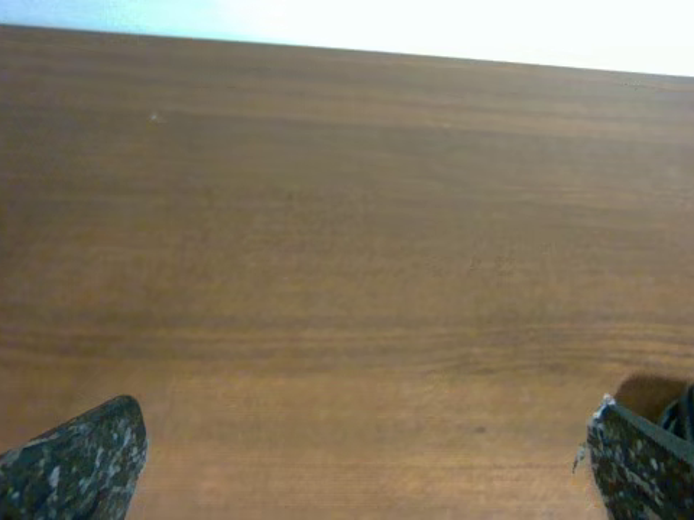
Any idea how far the spot at (268, 384) is from the spot at (268, 282)? Use cm.
8.2 cm

What's farther from the viewpoint: the spot at (161, 252) or the spot at (430, 409)?
The spot at (161, 252)

Tell me if the spot at (268, 282) is beyond 20 cm from the camera. (yes/no)
Yes

From this vantage point, how far off is the spot at (645, 315)? Use cm.
35.4 cm

Is the spot at (139, 239) at a shallower depth than the spot at (268, 384)? (yes/no)
No

If you measured straight from the spot at (430, 409) to the spot at (139, 239) with a ruler, what would you get? Use cm.
25.7 cm

camera to the spot at (336, 291) distance pls
Use cm.
35.7 cm

